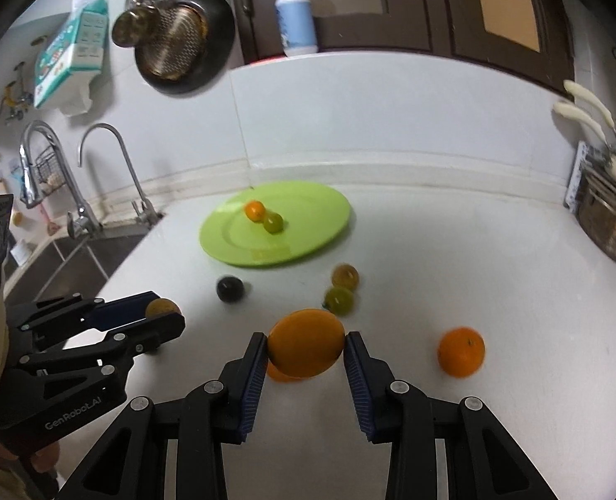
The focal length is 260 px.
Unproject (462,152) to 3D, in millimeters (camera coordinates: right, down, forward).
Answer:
(285, -186, 391)

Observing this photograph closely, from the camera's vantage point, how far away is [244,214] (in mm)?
403

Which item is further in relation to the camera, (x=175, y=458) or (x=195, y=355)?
(x=195, y=355)

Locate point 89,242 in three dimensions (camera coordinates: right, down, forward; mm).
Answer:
(-594, -35, 510)

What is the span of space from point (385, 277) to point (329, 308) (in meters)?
0.080

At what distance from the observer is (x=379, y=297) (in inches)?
9.71

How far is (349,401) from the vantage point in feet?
0.550

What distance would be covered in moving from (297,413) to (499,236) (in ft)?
1.159

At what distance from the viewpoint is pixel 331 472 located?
0.124 meters

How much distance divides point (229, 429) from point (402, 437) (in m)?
0.049

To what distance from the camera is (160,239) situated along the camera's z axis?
0.404 meters

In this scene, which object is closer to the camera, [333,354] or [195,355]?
[333,354]

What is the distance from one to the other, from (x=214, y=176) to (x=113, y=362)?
0.473 metres

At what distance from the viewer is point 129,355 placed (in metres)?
0.096

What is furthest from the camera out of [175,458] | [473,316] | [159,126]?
[159,126]

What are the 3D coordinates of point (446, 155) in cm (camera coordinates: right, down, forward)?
(25.4, -17.9, 40.3)

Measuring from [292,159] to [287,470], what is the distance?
46.8 cm

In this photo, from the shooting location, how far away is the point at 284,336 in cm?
10.9

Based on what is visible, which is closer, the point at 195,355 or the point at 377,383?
the point at 377,383

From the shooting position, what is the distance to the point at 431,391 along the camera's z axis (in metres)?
0.161

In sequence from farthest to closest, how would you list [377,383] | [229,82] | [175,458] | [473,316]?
[229,82]
[473,316]
[175,458]
[377,383]

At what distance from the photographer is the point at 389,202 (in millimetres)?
395

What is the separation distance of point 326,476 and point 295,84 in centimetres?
50.5
